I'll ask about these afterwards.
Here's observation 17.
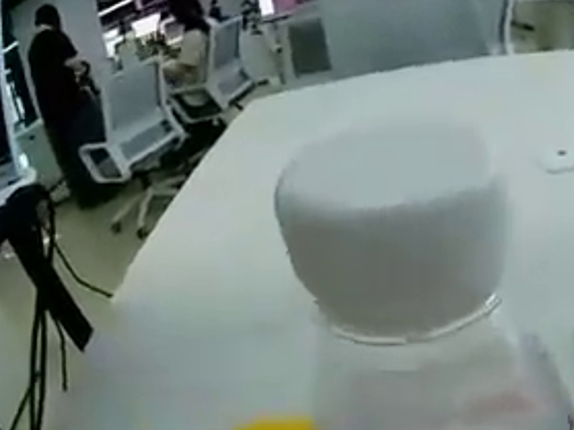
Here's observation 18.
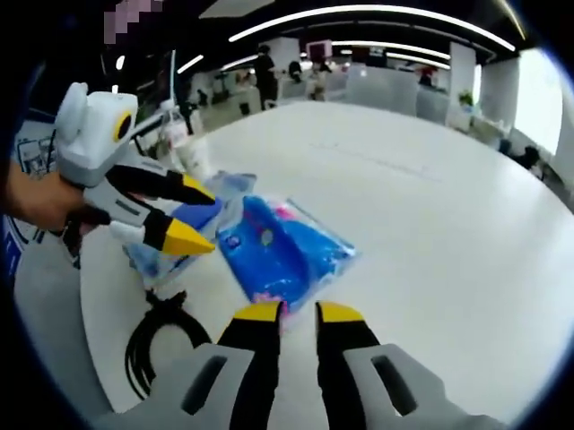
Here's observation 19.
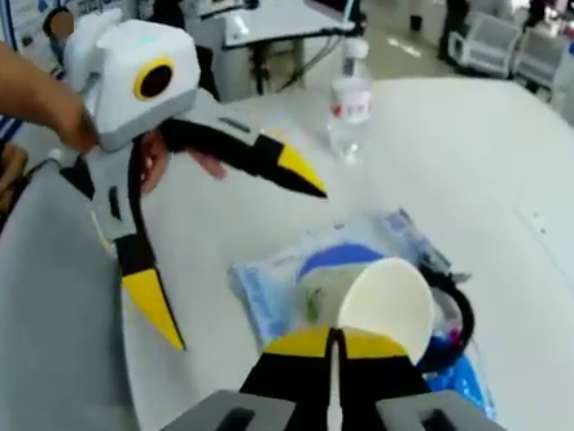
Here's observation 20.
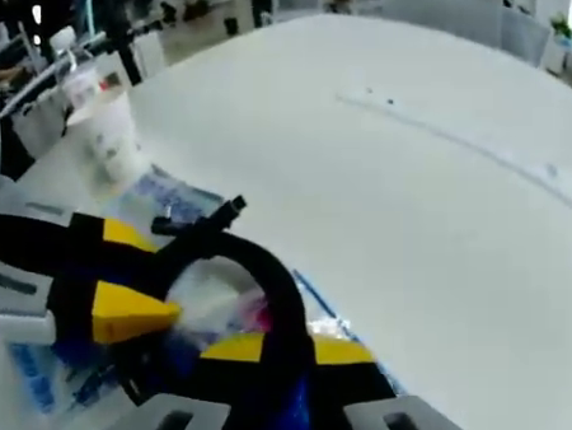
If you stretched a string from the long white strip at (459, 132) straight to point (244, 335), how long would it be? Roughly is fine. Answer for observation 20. 0.26 metres
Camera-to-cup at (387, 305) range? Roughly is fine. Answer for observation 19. 0.14 metres
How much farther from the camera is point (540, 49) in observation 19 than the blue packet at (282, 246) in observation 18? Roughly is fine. 1.12 metres
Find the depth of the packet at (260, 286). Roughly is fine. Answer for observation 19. 0.28 metres
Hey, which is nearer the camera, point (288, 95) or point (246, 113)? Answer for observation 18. point (288, 95)
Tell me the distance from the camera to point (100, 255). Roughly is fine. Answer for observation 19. 0.31 metres
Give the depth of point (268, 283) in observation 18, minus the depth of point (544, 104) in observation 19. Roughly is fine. -0.40 metres
